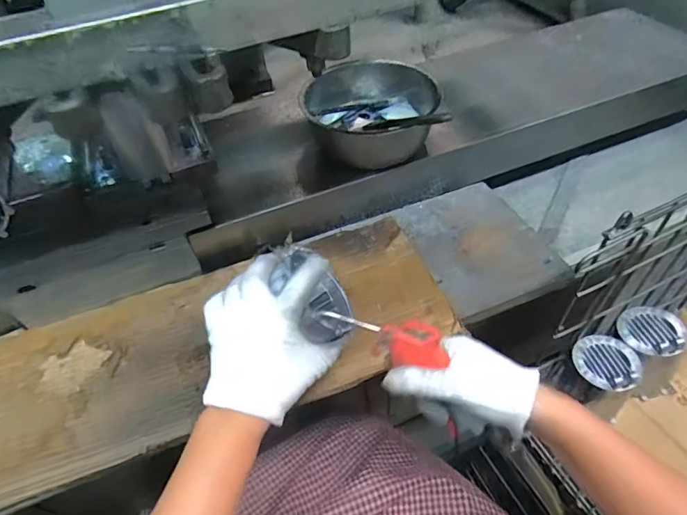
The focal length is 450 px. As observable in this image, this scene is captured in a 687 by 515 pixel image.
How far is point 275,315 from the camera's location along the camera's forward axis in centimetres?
38.7

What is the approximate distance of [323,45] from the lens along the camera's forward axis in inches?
15.03

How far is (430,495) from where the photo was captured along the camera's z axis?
0.509 metres

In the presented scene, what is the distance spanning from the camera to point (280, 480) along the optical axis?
0.603 m

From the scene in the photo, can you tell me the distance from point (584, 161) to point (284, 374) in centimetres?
69.3

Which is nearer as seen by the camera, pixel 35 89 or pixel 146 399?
pixel 35 89

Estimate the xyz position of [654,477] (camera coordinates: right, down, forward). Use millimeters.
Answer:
(238, 168, 345)

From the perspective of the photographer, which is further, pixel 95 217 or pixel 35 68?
pixel 95 217

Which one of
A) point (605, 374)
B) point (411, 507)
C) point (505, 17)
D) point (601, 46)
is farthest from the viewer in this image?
point (505, 17)

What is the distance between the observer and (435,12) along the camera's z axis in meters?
1.197

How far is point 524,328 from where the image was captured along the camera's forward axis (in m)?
0.787

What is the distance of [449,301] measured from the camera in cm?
52.5

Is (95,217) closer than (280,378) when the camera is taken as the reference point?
No

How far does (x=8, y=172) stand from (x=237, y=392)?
379 millimetres

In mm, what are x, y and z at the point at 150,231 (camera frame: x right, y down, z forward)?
(-227, -31, 532)

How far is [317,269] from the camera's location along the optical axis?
392 millimetres

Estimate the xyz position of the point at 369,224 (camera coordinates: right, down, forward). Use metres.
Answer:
(0.036, -0.046, 0.630)

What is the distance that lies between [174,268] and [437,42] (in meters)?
0.904

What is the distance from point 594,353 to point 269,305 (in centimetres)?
50.5

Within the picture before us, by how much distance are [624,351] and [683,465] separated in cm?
17.2

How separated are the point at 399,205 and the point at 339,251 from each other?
14.1cm

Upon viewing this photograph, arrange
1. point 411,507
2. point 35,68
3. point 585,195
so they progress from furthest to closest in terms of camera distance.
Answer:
point 585,195, point 411,507, point 35,68

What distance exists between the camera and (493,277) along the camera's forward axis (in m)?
0.555
